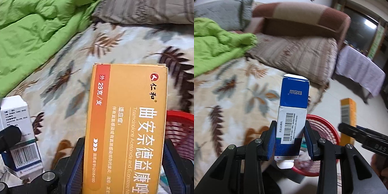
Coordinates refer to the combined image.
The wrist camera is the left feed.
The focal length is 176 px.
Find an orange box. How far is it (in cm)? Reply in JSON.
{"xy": [130, 99], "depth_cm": 9.9}
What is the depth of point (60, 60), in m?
0.62
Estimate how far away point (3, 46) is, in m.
0.70
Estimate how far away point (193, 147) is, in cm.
27.8
